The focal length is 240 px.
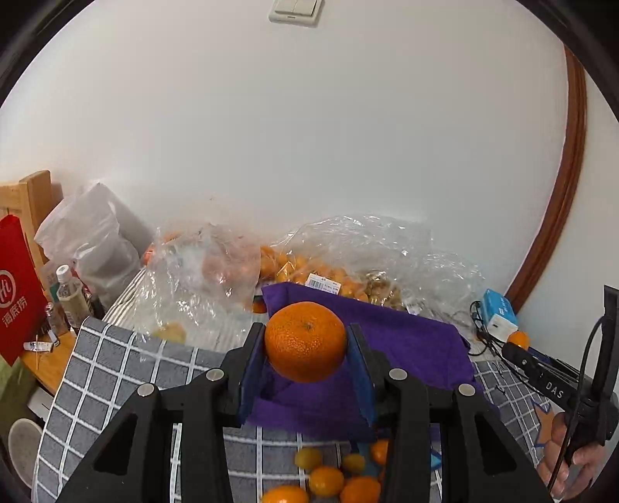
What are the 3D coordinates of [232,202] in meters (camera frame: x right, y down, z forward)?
(-0.143, -0.128, 0.437)

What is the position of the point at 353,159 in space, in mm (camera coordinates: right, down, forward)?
(86, -199, 396)

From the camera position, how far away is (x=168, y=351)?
236mm

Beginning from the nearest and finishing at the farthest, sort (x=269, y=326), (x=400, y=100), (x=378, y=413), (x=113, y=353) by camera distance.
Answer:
(x=378, y=413) → (x=269, y=326) → (x=113, y=353) → (x=400, y=100)

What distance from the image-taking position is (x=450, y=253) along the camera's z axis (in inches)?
16.88

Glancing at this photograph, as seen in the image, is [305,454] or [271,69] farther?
[271,69]

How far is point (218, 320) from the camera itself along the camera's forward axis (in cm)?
29.1

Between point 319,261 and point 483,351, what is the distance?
1.300 ft

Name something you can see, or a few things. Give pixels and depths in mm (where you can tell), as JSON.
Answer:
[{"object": "bottle", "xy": [72, 294]}, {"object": "large orange", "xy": [305, 341], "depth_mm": 99}, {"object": "red bag", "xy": [17, 298]}, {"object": "purple towel", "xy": [410, 341], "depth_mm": 363}]

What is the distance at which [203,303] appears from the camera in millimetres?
295

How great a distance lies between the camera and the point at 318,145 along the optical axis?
0.384 m

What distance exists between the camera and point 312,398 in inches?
9.72

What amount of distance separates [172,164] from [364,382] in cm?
49.1

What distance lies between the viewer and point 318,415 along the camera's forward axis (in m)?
0.200

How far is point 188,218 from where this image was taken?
44.8 cm

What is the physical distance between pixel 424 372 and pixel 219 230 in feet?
1.286

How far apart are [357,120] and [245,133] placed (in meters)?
0.200

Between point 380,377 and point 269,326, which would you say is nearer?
point 380,377
